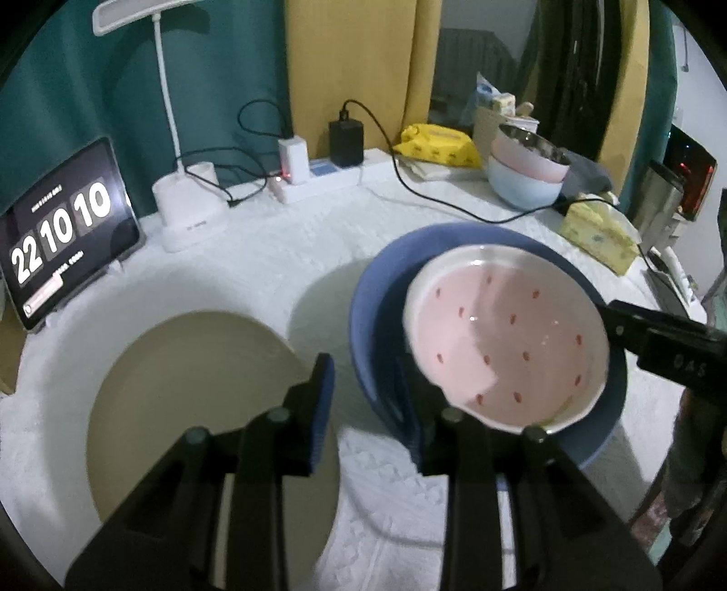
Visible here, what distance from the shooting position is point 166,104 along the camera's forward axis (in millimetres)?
212

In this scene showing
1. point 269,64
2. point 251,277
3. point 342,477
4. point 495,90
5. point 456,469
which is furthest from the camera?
point 495,90

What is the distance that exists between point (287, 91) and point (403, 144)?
0.19 metres

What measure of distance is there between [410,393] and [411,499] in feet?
0.33

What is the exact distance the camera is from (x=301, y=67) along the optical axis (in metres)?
0.28

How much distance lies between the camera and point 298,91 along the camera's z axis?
30.6 centimetres

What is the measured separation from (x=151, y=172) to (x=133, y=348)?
0.29 m

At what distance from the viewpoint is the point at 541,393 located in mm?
138

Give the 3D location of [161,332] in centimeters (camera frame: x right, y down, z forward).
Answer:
(-15.1, 3.0, 16.8)

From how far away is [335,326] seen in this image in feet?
0.73

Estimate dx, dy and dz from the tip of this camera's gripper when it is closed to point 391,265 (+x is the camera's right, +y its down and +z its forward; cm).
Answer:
(1.7, -5.0, 2.8)

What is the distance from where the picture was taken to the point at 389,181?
39.3 centimetres

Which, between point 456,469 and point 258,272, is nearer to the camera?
point 456,469

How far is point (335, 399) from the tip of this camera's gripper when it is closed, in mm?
66

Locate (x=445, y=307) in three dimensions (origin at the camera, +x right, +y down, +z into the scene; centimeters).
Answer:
(5.2, 0.9, 17.0)

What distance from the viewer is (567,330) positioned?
0.14 m

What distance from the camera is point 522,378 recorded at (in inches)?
6.06

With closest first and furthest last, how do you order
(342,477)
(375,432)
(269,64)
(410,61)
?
(342,477)
(375,432)
(269,64)
(410,61)

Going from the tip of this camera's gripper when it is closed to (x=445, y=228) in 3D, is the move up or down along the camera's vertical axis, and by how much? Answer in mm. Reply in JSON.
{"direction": "up", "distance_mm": 77}

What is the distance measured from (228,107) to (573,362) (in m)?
0.46

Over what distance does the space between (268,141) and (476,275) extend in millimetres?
356

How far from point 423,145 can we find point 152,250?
412 millimetres

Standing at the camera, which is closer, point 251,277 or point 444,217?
point 251,277

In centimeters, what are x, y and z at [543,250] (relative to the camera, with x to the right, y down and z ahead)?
(13.0, -3.0, 16.7)

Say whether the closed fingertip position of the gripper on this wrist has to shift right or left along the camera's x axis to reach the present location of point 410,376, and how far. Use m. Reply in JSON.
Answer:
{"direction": "right", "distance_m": 0.018}

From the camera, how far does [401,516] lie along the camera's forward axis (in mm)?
125

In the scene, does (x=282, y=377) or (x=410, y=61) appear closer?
(x=282, y=377)
